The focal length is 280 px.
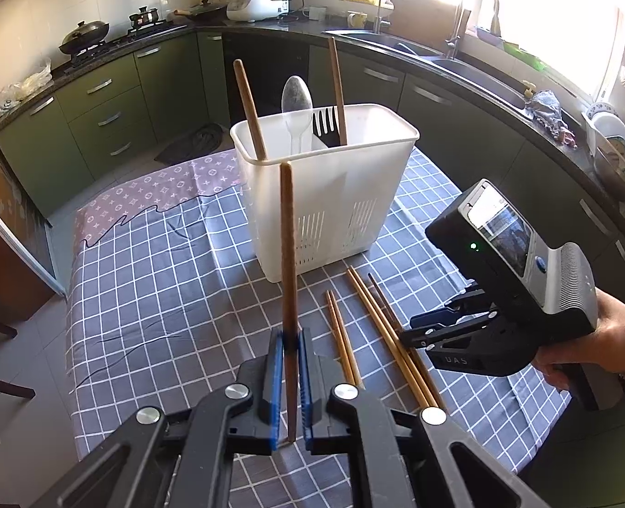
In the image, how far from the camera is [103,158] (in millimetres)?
1252

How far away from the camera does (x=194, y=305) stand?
27.0 centimetres

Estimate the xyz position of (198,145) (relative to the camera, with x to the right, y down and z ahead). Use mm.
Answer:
(-721, -717, 1628)

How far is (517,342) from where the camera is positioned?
0.125m

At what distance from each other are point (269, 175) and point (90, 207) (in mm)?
369

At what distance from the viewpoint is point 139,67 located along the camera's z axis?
1063mm

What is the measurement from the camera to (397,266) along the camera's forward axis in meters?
0.320

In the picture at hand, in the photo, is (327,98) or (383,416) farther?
(327,98)

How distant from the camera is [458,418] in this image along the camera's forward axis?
21.9cm

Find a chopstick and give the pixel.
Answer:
(287, 261)

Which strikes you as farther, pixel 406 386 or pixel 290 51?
pixel 290 51

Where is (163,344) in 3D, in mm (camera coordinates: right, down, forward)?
(-146, 89, 241)

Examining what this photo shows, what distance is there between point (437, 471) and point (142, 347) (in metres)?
0.280

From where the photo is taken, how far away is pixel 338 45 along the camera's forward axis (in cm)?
77.7

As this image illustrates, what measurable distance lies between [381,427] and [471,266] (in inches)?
4.51

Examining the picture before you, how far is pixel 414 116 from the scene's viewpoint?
78.4 centimetres

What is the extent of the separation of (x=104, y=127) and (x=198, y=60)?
0.689 meters

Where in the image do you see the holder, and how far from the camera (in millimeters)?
(328, 196), 216 millimeters

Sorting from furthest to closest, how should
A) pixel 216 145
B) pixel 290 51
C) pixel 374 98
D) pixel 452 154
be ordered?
1. pixel 216 145
2. pixel 290 51
3. pixel 374 98
4. pixel 452 154
